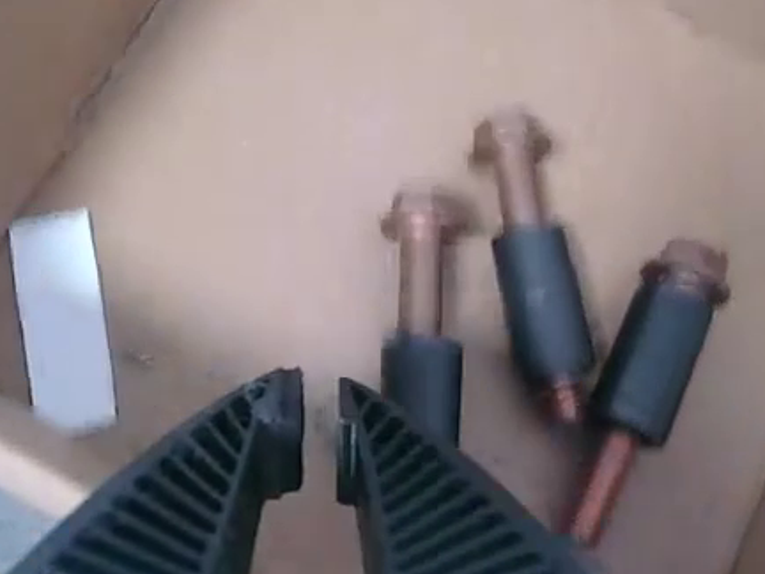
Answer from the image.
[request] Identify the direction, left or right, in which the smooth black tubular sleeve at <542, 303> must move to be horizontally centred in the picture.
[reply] left
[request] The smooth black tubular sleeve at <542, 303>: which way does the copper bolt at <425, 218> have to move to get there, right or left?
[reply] right
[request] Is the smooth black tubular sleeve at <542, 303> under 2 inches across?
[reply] yes
